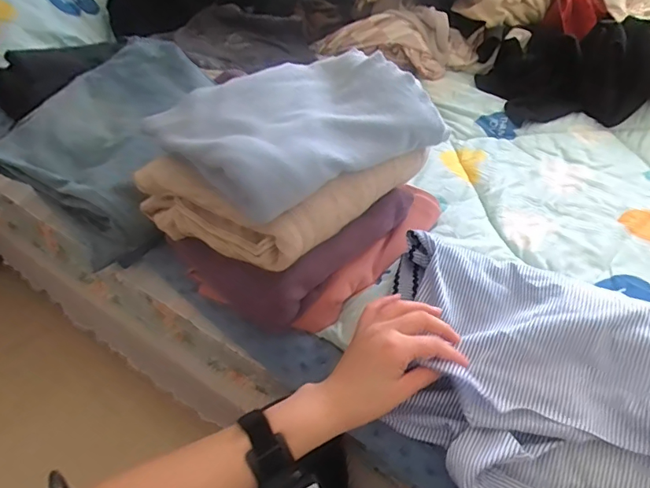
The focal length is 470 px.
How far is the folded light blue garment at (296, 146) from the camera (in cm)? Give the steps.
Opposite edges: (197, 171), (411, 74)
Real size ≈ 26.4 cm
Size in pixels = √((411 − 197)² + (171 − 74)²) = 235 px
Distance = focal length × real size ÷ size in pixels = 470 × 26.4 ÷ 235 = 52.8 cm
